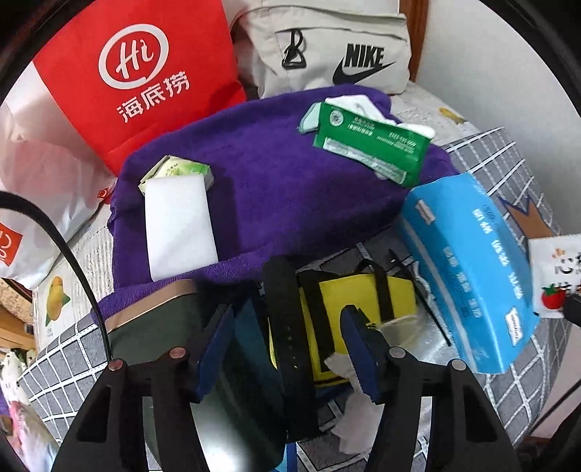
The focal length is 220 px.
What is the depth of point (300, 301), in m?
0.131
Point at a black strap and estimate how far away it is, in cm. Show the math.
Position in the image: (281, 287)
Edges: (274, 350), (308, 345)
Apparent size = sqrt((308 - 274)^2 + (350 - 345)^2) = 34 px
Actual size ≈ 2.0 cm
Depth = focal length * actual size / apparent size = 220 * 2.0 / 34 = 12.9 cm
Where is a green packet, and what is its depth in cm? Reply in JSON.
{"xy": [394, 151], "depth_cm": 17.5}
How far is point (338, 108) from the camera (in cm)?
19.4
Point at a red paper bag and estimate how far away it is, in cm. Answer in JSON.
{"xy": [152, 89], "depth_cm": 17.5}
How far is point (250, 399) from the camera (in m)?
0.103
